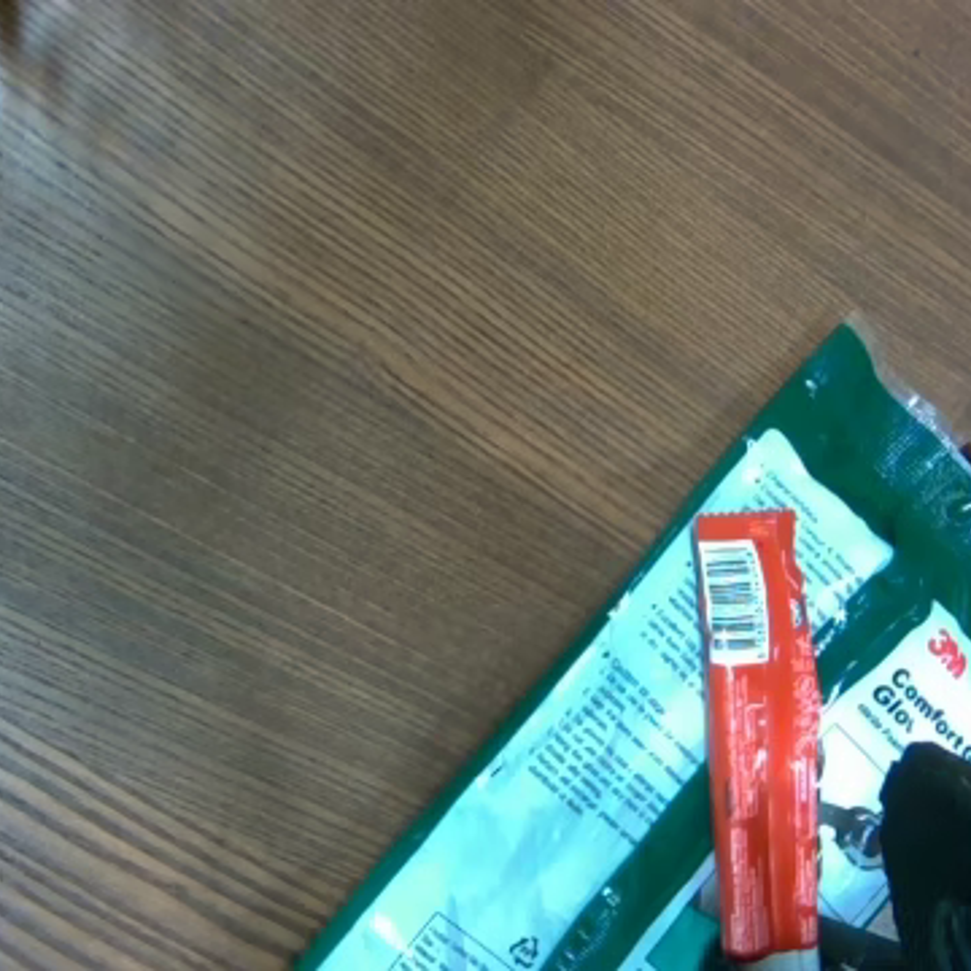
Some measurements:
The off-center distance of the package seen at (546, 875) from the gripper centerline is 2.9 cm right.
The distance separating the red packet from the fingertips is 15.8 cm.
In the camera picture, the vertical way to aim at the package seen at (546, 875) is down.
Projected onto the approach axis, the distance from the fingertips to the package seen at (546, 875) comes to 9.2 cm.
